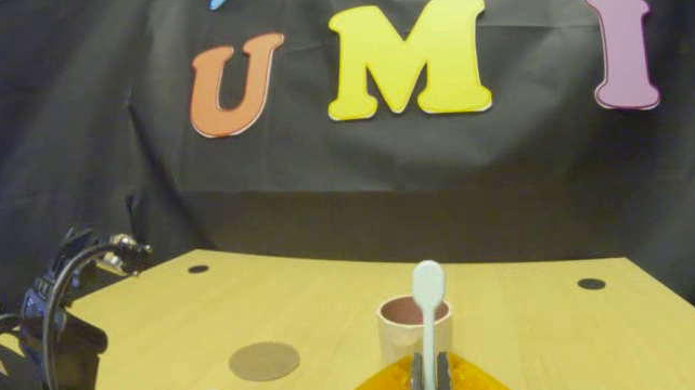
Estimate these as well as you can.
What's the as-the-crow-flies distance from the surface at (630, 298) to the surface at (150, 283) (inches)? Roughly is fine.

distance from the surface at (630, 298) to the surface at (150, 283) is roughly 37 in

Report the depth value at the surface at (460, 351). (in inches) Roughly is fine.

The surface at (460, 351) is at a depth of 14 in.

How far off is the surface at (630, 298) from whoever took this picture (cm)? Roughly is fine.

The camera sees the surface at (630, 298) at a depth of 40 cm.

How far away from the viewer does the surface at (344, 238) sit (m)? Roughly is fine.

The range from the camera to the surface at (344, 238) is 0.79 m.

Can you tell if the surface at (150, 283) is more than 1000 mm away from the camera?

nope

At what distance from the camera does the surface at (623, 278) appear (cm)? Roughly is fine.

From the viewpoint of this photo, the surface at (623, 278) is 48 cm away.

